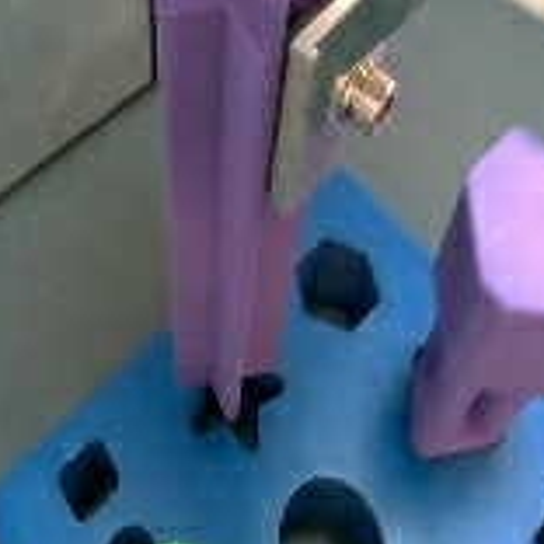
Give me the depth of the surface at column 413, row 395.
Roughly 255 mm
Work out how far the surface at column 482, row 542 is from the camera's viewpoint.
Roughly 239 mm
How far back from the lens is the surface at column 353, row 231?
Roughly 303 mm
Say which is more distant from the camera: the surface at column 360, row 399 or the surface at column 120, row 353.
The surface at column 120, row 353
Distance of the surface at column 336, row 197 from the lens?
Roughly 313 mm
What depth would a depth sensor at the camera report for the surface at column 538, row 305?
Roughly 168 mm
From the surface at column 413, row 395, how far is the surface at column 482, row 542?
Roughly 49 mm
